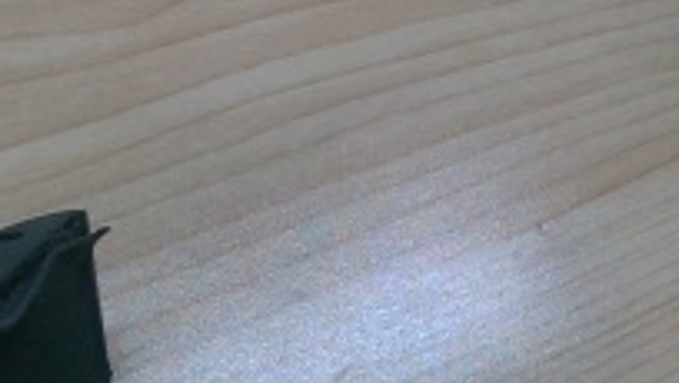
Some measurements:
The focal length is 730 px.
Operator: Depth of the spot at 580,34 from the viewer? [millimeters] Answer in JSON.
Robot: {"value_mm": 173}
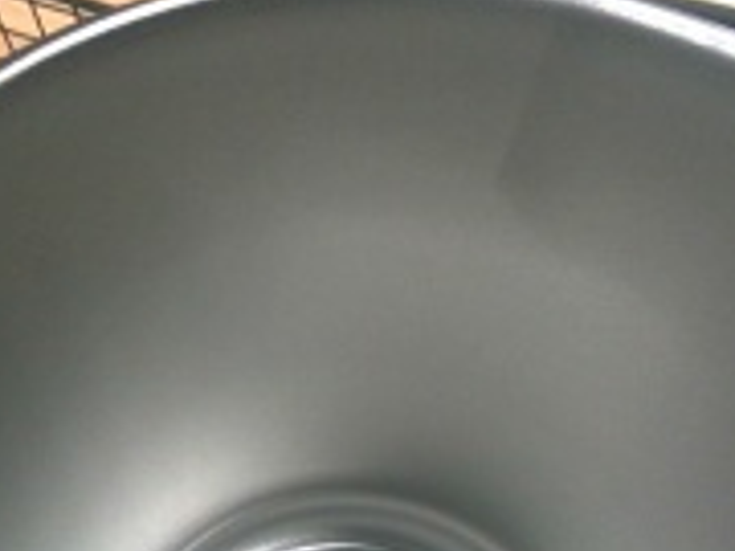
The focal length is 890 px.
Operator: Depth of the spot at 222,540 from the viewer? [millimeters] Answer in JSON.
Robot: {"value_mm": 149}
